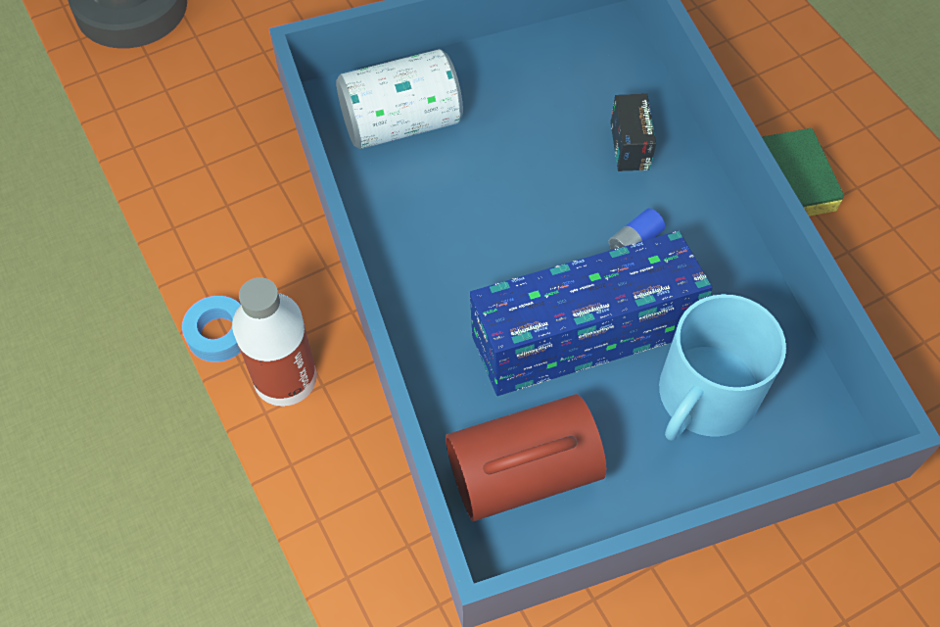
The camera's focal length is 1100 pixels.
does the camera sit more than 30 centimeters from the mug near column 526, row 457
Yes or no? yes
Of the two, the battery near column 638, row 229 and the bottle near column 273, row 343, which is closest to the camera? the bottle
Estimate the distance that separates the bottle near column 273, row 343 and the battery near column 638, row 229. 36.1 centimeters
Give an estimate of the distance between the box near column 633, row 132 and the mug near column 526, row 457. 38.2 centimeters
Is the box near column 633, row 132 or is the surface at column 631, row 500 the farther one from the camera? the box near column 633, row 132
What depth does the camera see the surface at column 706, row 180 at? 108.2 centimeters
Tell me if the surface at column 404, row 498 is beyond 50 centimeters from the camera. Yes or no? yes
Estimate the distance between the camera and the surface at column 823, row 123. 112.1 centimeters
